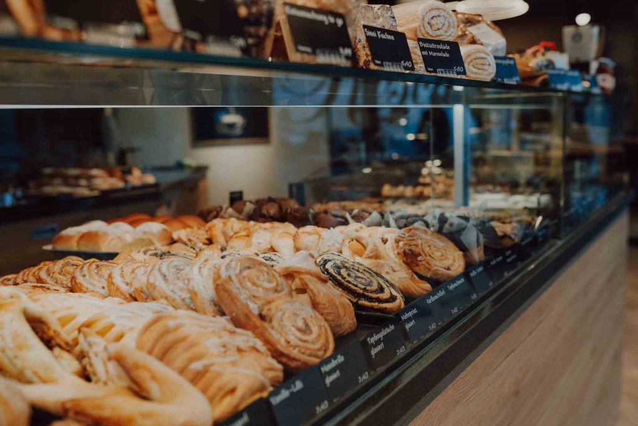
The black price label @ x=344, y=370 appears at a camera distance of 39 inches.
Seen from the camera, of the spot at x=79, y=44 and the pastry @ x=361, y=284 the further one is the pastry @ x=361, y=284.
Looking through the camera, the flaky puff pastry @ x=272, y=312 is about 39 inches away.
